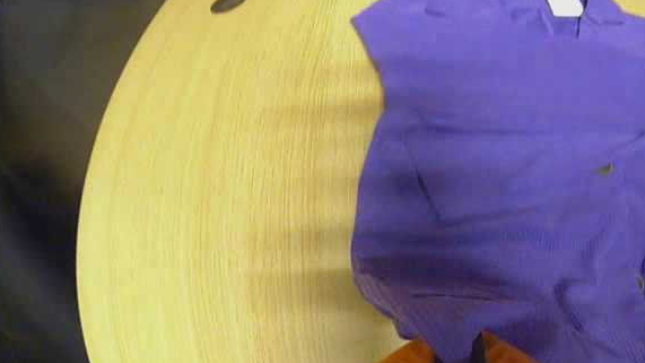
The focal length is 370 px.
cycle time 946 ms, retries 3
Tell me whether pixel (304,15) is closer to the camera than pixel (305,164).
no
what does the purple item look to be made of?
It looks like woven fabric, probably a piece of clothing.
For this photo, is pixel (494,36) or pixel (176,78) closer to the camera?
pixel (494,36)
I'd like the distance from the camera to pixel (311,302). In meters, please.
0.267
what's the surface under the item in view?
It's a light wood-grain tabletop with a curved edge.
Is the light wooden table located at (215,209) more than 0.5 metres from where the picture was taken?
no
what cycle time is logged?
946 ms
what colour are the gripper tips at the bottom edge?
orange and black
